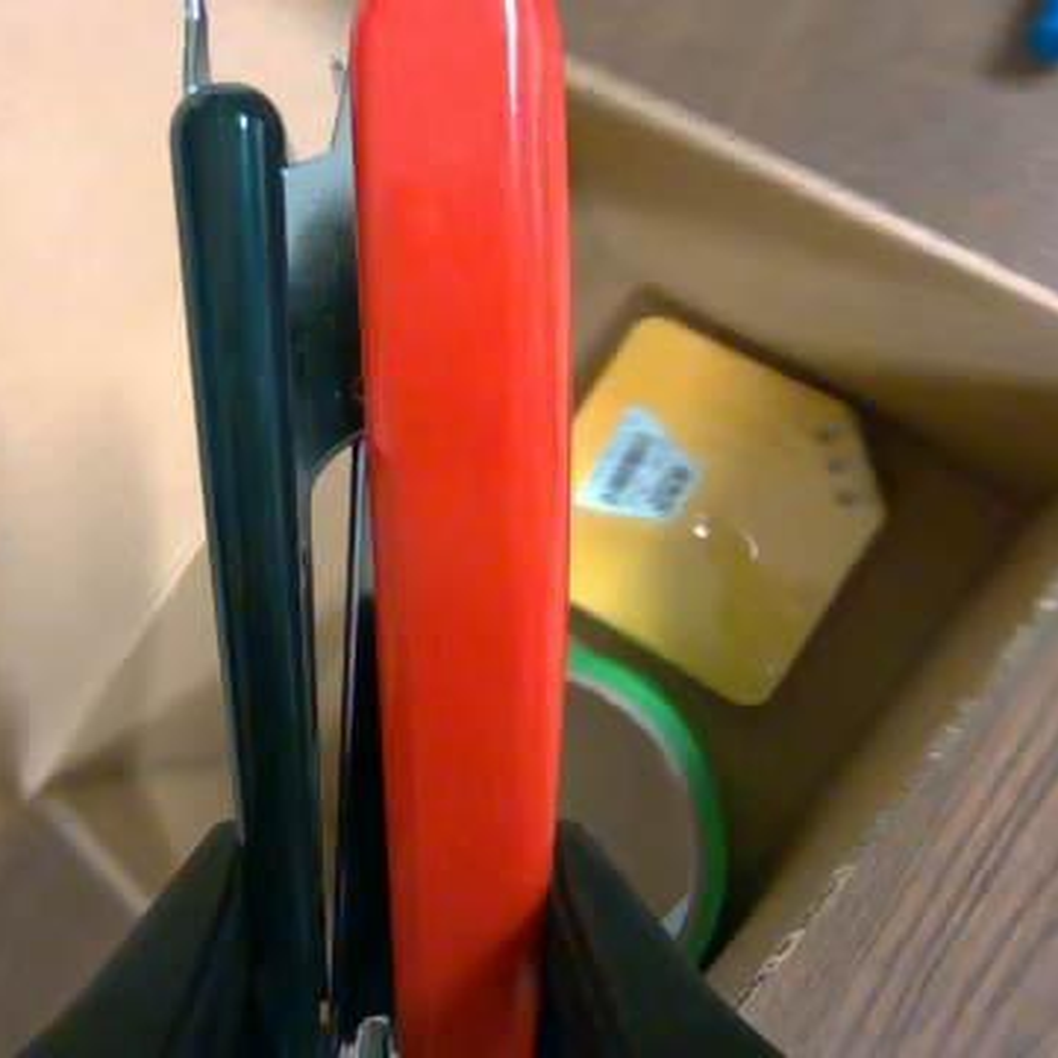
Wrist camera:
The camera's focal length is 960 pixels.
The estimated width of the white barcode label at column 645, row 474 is 2.5 cm.
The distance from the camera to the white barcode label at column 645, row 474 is 25.3 cm.
